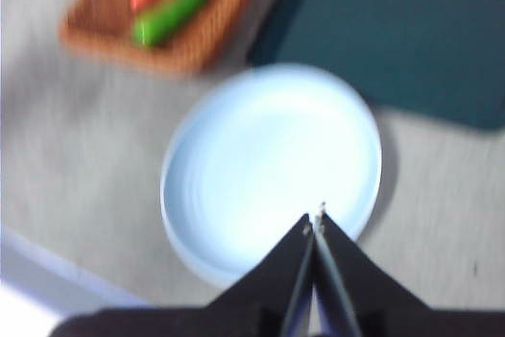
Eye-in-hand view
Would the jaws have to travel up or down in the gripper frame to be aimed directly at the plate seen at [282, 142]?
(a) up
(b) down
b
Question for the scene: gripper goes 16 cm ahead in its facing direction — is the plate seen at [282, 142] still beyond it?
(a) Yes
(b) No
a
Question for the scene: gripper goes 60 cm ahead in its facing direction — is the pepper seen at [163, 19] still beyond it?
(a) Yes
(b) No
b
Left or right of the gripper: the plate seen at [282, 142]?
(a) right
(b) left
b
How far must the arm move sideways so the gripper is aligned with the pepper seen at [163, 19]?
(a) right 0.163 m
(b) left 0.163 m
b
